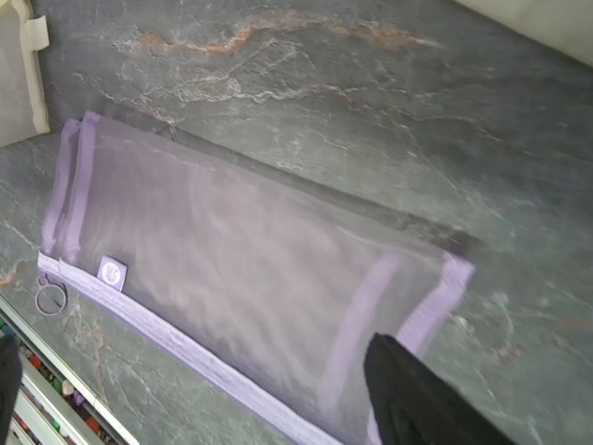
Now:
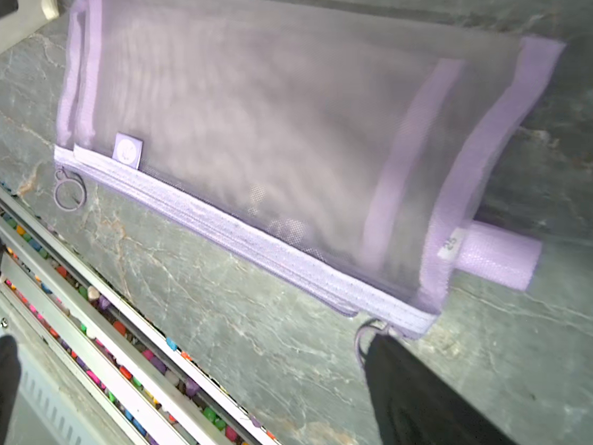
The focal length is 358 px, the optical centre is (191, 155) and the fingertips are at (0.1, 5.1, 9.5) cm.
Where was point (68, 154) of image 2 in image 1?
[53, 262]
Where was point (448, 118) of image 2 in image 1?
[392, 296]
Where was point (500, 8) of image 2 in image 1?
[431, 214]
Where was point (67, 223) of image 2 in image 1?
[46, 323]
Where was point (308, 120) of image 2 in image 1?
[278, 278]
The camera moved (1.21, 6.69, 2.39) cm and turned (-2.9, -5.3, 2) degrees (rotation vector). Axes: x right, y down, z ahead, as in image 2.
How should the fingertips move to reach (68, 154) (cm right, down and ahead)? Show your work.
Match in image 1: (53, 262)
Lens distortion: small, but non-square pixels can throw off triangulation
Depth ~ 26.5 cm
Right of the camera = (x - centre x) * depth / focal length = (68 - 191) * 26.5 / 358 = -9.1 cm
Down from the camera = (y - centre y) * depth / focal length = (154 - 155) * 26.5 / 358 = -0.1 cm
Offset = (right, down, depth) - fingertips = (-9.1, -0.1, 26.5) - (0.1, 5.1, 9.5) = (-9.2, -5.2, 17.0) cm
Would closing now pinch that exact spot? no
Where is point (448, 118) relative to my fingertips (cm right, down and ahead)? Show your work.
Match in image 1: (392, 296)
Lens distortion: small, but non-square pixels can throw off triangulation
Depth ~ 15.0 cm
Right of the camera ~ 10.7 cm
Down from the camera ~ -1.4 cm
Offset = (right, down, depth) - fingertips = (10.7, -1.4, 15.0) - (0.1, 5.1, 9.5) = (10.6, -6.5, 5.5) cm
Would closing now pinch that exact spot? no
